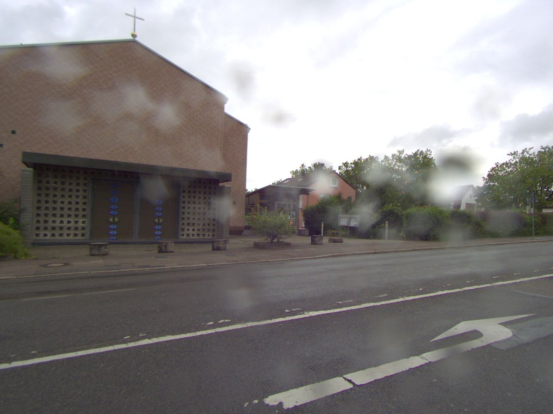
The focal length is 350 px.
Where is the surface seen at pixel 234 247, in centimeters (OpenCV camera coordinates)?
(-177, 163, 1472)

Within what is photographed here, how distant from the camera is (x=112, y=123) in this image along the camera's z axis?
859 inches

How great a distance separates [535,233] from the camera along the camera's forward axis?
25.4 meters

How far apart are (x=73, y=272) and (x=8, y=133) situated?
47.6ft

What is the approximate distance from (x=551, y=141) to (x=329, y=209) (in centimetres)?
4238

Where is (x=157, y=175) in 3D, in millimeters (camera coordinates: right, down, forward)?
(-6552, -1676, 19558)

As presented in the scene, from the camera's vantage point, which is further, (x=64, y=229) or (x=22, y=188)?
(x=64, y=229)

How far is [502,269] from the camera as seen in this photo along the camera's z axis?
862cm

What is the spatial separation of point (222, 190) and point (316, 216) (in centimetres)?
1174

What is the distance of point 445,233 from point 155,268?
18.1m

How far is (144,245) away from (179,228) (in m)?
4.19

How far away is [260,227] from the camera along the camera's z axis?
1607 cm

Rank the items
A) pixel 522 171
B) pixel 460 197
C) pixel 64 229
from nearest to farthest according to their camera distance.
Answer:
pixel 64 229
pixel 522 171
pixel 460 197

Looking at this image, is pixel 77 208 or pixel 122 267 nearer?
pixel 122 267

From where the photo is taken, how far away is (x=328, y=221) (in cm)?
2935

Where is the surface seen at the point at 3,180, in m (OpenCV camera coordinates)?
(-14.40, -1.34, 19.25)

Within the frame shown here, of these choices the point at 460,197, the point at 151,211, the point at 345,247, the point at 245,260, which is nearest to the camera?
the point at 245,260

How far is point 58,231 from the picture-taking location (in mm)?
17400

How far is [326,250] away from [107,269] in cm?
796

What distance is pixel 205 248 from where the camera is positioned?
14455 millimetres

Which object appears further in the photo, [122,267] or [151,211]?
[151,211]

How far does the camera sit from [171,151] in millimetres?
23514

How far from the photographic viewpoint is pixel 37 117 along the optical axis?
65.7ft
